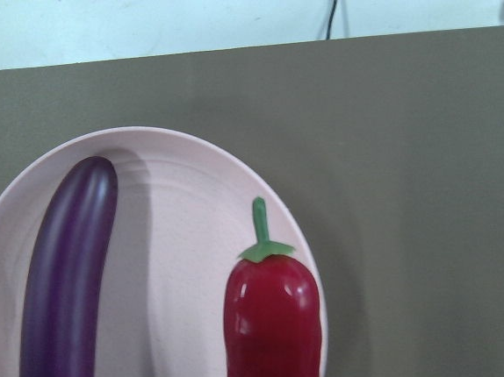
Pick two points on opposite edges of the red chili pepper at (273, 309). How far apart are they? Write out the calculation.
True size ≈ 3.1 cm
Edges: (224, 309), (320, 309)
Apparent size = 320 - 224 = 96 px
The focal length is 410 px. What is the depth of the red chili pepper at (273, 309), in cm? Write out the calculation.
Distance = focal length · true size / apparent size = 410 · 3.1 / 96 = 13.2 cm
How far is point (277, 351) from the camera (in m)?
0.12
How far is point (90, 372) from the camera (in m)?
0.28
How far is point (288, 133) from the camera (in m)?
0.28
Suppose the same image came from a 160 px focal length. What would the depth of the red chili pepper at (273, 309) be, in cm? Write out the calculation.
Distance = focal length · true size / apparent size = 160 · 3.1 / 96 = 5.2 cm
